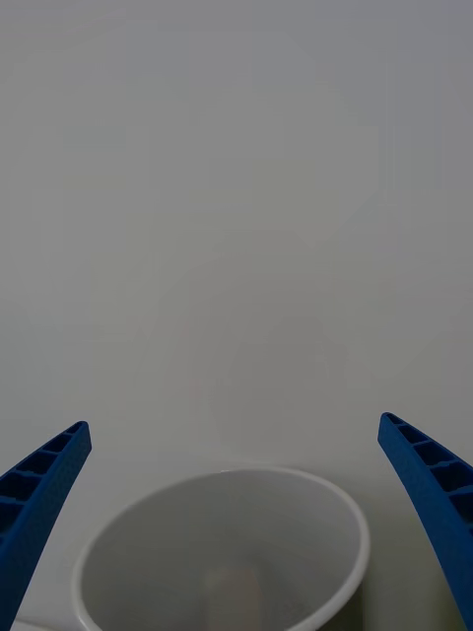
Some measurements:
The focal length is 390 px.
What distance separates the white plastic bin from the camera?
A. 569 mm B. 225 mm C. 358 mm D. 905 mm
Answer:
C
